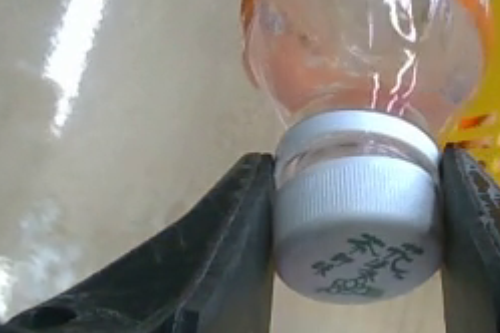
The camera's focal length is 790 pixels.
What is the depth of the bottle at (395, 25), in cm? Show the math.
Real size ≈ 5.1 cm
Edge pixels: (243, 25), (488, 25)
Size in pixels = 488 − 243 = 245 px
Depth = focal length × real size ÷ size in pixels = 790 × 5.1 ÷ 245 = 16.4 cm
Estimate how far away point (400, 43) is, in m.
0.15
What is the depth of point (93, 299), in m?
0.08
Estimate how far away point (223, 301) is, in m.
0.09
